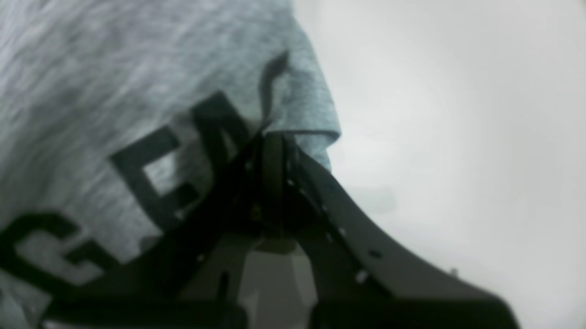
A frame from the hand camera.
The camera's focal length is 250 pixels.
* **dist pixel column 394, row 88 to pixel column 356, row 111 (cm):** 1.9
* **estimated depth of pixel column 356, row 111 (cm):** 11.2
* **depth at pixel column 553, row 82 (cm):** 10.6
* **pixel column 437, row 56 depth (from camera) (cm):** 10.8
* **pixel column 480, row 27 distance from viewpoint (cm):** 10.5
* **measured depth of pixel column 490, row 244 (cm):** 11.4
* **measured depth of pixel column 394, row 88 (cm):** 11.0
